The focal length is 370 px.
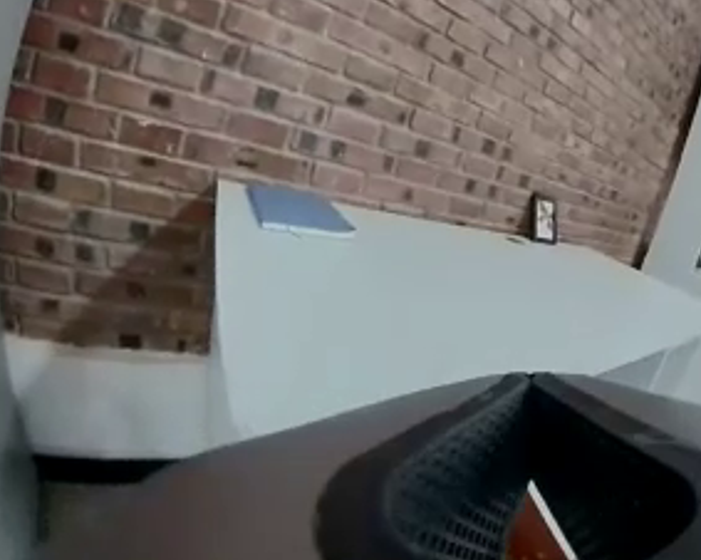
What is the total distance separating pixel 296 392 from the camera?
290 mm

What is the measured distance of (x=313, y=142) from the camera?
0.754m

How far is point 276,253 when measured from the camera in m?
0.505

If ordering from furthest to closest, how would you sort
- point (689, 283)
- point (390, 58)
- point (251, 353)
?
point (689, 283) > point (390, 58) > point (251, 353)

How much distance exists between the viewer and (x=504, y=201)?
98.4cm

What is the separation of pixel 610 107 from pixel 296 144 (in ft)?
3.346

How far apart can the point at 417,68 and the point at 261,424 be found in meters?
0.744

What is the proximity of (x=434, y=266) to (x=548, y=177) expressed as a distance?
25.58 inches

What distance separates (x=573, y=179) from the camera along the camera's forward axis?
3.403 ft

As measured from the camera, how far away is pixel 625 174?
1127mm

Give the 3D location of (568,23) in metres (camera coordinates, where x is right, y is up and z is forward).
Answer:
(0.551, 0.716, 0.757)

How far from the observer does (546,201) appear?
1.014 meters

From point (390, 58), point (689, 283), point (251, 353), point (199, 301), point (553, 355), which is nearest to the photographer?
point (251, 353)

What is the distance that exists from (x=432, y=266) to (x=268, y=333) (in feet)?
1.123

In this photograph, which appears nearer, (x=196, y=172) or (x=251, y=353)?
(x=251, y=353)

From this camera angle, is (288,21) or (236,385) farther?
(288,21)

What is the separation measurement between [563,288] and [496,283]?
0.173m

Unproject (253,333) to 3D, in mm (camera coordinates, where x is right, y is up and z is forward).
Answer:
(-81, -45, 344)

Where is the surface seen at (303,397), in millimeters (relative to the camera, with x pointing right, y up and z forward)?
(-36, -83, 288)

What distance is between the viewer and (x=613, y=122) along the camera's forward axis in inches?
38.77

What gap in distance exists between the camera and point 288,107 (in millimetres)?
708

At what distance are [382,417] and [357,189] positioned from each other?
2.528ft
